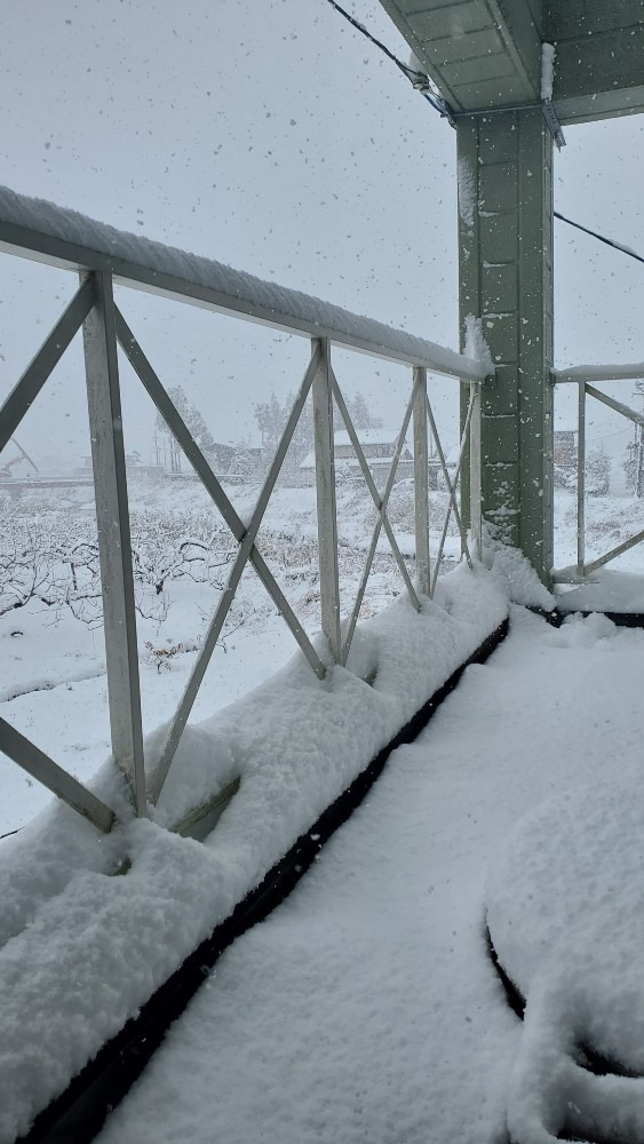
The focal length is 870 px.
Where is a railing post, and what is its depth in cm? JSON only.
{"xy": [116, 535], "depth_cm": 145.4}
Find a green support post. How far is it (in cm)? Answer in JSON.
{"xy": [513, 318], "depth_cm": 352.7}
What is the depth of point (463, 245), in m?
3.583
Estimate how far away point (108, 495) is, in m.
1.450
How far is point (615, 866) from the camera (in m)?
1.539
